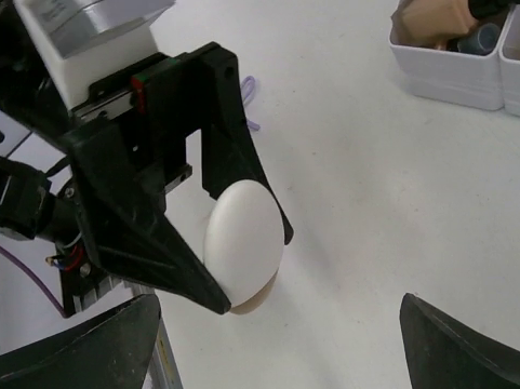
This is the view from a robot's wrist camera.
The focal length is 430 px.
To place the sponge at x=241, y=243 at the skin-tone dark-capped bottle at x=440, y=17, the robot would have to move it horizontally to the right in the image.
Sliding the skin-tone dark-capped bottle at x=440, y=17 over to the sponge at x=241, y=243 would move it in the image in this vertical direction: down.
